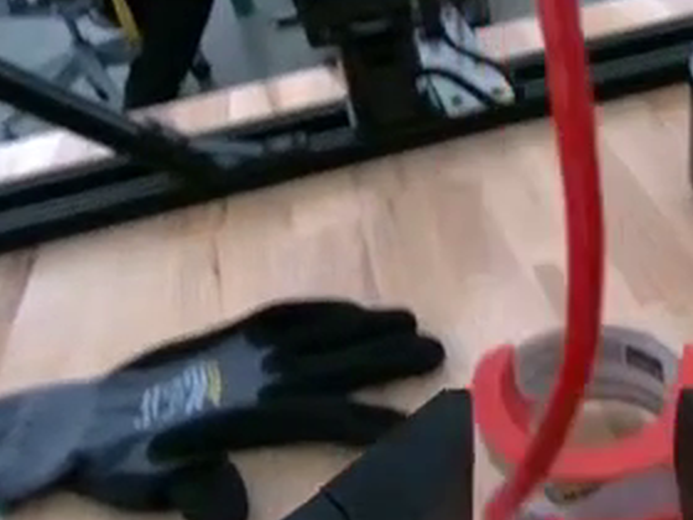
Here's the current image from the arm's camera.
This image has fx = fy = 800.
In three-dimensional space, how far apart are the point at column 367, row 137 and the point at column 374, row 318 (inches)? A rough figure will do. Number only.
8
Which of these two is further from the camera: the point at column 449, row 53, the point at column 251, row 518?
point at column 449, row 53
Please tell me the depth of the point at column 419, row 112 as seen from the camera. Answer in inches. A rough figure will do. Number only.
23
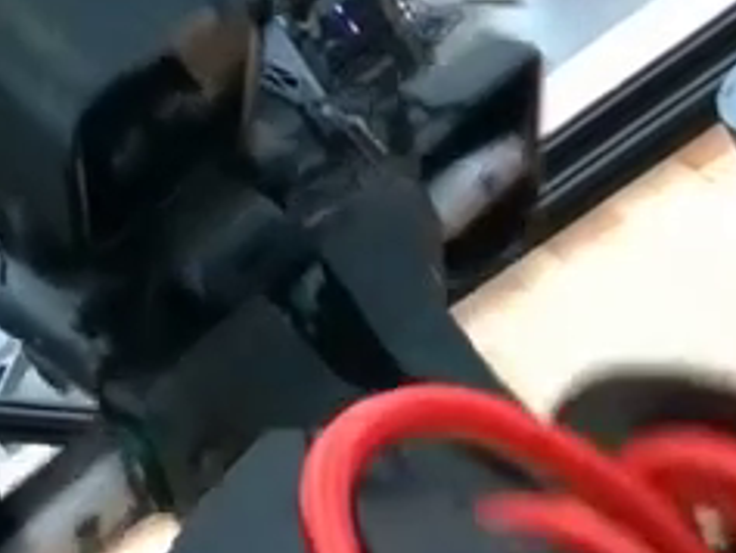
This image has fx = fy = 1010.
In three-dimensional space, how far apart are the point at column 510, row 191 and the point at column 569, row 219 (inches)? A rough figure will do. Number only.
15
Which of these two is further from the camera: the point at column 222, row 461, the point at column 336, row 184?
point at column 336, row 184
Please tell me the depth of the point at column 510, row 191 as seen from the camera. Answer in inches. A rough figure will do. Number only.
10
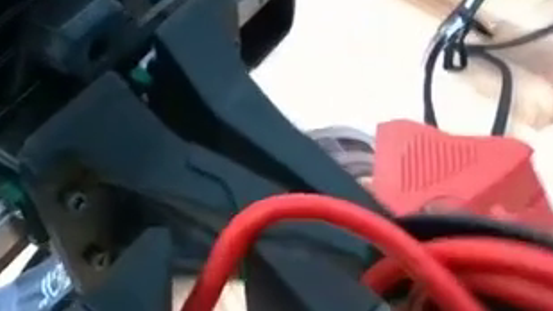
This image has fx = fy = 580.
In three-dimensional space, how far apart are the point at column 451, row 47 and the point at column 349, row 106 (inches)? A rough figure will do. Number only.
3
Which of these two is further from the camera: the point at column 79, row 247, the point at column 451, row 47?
point at column 451, row 47
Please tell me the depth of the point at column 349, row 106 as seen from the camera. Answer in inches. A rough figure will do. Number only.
15
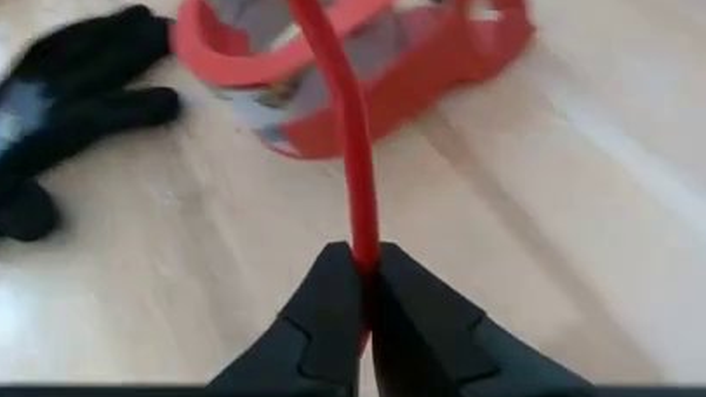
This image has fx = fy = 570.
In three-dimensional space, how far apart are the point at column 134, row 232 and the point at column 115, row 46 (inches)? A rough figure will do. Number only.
4
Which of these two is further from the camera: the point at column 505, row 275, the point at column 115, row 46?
point at column 115, row 46
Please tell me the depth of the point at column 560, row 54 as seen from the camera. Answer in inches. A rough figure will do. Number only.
9
